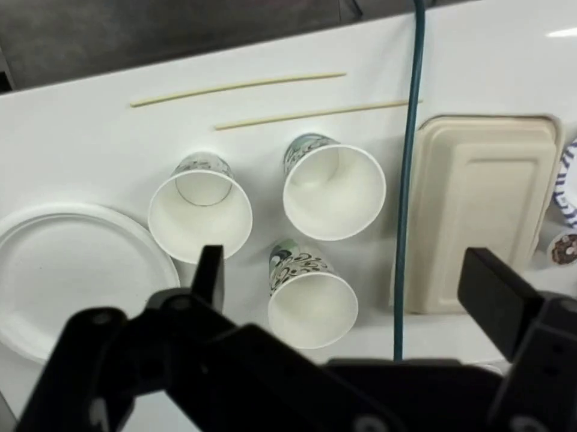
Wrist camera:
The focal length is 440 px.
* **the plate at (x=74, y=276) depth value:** 49.2 centimetres
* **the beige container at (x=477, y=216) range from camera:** 45.4 centimetres
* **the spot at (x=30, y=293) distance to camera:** 49.2 centimetres
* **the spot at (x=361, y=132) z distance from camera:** 47.6 centimetres
